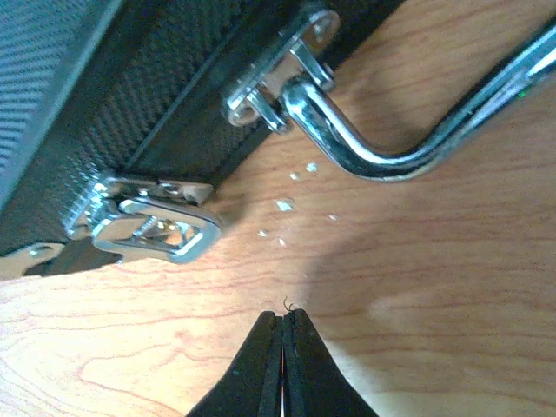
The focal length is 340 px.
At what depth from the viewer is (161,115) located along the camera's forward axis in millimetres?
79

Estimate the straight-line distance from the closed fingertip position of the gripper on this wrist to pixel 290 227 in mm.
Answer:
31

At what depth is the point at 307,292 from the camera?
4.14 inches

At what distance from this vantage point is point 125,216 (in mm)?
89

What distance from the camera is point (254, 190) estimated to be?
0.12 meters

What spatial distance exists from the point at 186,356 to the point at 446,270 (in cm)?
10.3

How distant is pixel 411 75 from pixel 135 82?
68 millimetres

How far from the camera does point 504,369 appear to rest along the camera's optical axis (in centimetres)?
7.7

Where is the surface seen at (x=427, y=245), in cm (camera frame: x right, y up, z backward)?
(3.8, -1.0, -8.6)

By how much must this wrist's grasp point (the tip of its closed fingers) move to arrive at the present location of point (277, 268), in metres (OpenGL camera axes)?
(-0.001, 0.014, -0.016)

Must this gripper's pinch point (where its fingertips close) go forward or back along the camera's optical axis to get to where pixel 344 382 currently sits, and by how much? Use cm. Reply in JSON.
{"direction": "back", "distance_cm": 3.9}

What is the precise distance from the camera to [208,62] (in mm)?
74

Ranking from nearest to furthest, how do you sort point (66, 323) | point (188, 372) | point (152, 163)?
point (152, 163), point (188, 372), point (66, 323)

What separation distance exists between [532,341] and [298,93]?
7.7 cm

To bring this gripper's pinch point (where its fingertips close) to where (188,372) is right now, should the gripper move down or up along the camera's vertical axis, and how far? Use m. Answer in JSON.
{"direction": "down", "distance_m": 0.031}

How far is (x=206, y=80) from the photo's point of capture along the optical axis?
0.08 meters

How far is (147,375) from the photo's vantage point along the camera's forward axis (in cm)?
14.7

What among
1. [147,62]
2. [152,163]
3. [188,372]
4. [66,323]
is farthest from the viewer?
[66,323]

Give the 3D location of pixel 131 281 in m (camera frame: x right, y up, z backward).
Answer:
(-0.067, -0.034, -0.154)

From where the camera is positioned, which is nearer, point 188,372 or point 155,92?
point 155,92

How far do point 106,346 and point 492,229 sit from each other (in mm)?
170

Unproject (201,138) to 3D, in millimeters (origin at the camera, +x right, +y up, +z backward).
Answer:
(-21, 19, -93)

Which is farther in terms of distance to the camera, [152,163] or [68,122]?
[152,163]

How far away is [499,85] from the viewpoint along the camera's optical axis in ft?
0.23

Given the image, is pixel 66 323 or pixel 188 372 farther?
pixel 66 323

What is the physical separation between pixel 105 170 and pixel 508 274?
0.10 metres
